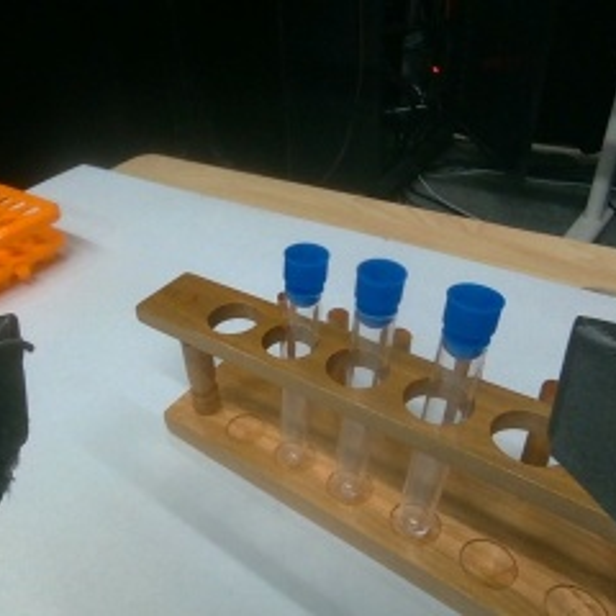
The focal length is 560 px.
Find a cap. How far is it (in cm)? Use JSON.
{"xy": [381, 275], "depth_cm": 18.0}
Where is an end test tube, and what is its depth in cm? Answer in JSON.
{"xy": [473, 301], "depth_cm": 16.3}
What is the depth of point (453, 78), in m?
1.96
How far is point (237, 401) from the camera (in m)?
0.29
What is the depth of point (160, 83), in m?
1.68
